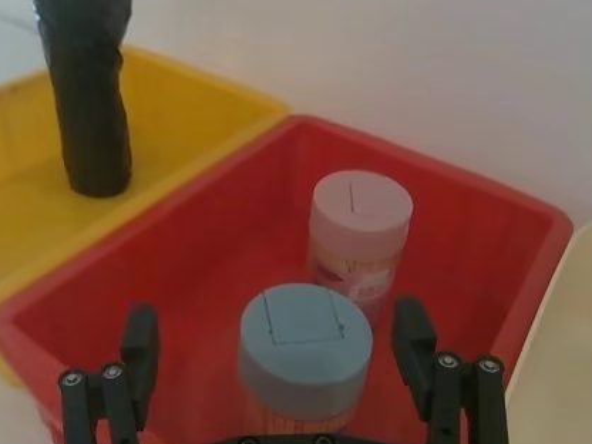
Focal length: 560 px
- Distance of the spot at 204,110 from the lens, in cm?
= 40.1
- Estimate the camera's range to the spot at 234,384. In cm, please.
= 28.3
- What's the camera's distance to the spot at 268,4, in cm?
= 42.4
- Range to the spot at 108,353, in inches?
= 11.1
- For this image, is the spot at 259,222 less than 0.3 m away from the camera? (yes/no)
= No.
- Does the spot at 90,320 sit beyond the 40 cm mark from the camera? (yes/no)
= No.
